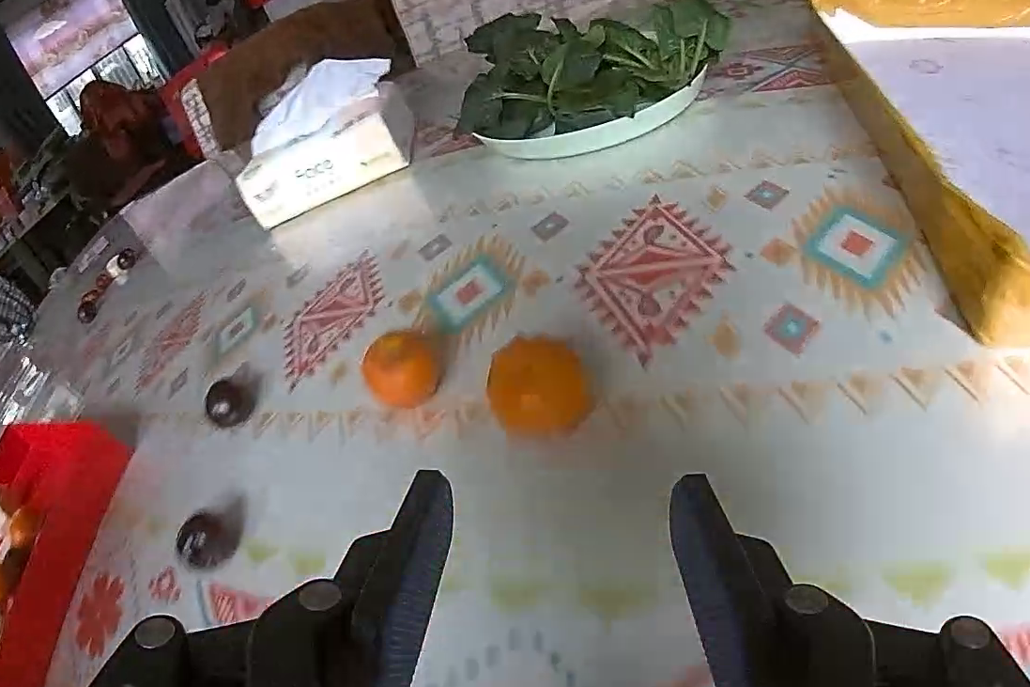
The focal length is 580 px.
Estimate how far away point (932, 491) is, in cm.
14.4
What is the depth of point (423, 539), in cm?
9.1
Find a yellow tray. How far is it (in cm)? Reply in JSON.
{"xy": [1006, 296], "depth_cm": 14.5}
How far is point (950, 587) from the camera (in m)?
0.12
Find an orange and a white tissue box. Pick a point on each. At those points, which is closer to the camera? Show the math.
Orange: at (537, 382), depth ≈ 19.0 cm
White tissue box: at (302, 173), depth ≈ 40.4 cm
Comparison: 19.0 < 40.4
Closer: orange
